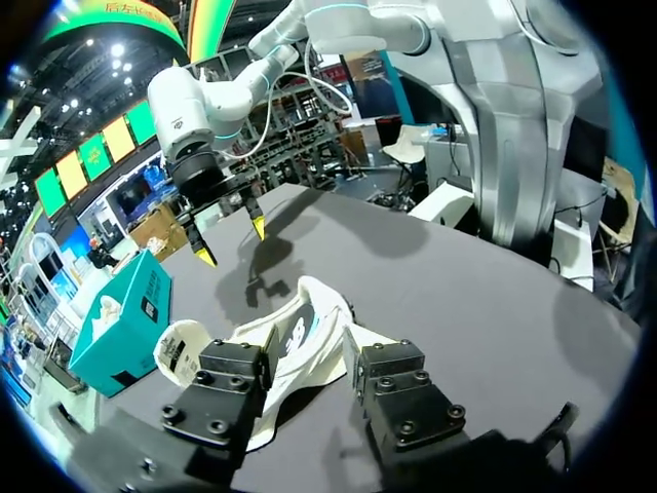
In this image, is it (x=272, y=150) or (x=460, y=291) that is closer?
(x=460, y=291)

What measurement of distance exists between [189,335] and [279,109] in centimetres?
250.0

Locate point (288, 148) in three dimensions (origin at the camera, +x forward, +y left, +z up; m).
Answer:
(2.339, 0.372, 1.132)

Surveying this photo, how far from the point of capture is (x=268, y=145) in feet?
7.192

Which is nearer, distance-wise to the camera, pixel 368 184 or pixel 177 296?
pixel 177 296

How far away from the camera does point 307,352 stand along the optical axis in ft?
0.637

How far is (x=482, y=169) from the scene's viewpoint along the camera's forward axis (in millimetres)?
518

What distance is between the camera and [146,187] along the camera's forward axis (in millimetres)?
4276

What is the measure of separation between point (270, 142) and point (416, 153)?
155.7 cm

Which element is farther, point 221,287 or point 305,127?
point 305,127

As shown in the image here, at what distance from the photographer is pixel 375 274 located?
1.180ft

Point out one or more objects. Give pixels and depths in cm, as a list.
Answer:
- shoe [307,338]: 20.8 cm

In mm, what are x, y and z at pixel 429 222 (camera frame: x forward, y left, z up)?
(416, -228, 49)

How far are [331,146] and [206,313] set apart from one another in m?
2.939

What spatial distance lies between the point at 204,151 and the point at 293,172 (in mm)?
2367

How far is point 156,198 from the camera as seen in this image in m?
4.417

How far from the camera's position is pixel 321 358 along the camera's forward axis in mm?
204

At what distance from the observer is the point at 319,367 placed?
0.714ft
